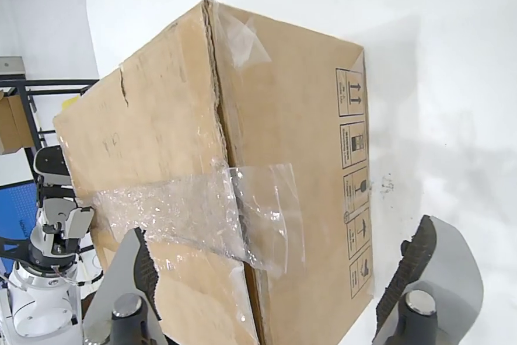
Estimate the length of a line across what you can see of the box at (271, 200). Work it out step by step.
Physical size: about 27.8 cm
Opposite edges: (134, 53), (367, 302)
Size in pixels = sqrt((367 - 134)^2 + (302 - 53)^2) = 341 px
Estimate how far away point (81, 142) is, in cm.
26.8
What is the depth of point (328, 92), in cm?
19.0
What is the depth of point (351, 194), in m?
0.231
